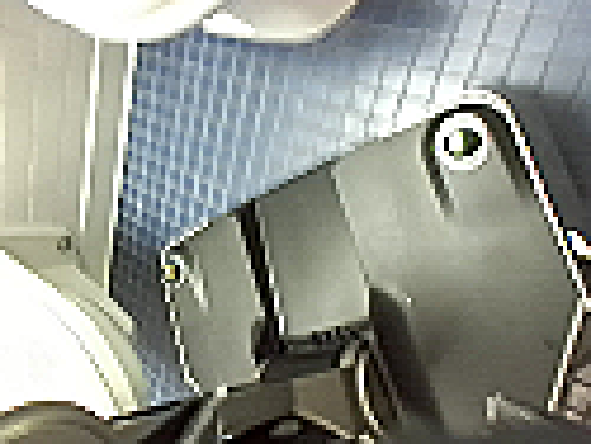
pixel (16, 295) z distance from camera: 33.9 inches
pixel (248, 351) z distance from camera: 27.2 inches
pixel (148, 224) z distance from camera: 49.4 inches
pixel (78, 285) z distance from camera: 44.1 inches
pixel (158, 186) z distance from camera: 47.6 inches
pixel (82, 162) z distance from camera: 45.2 inches
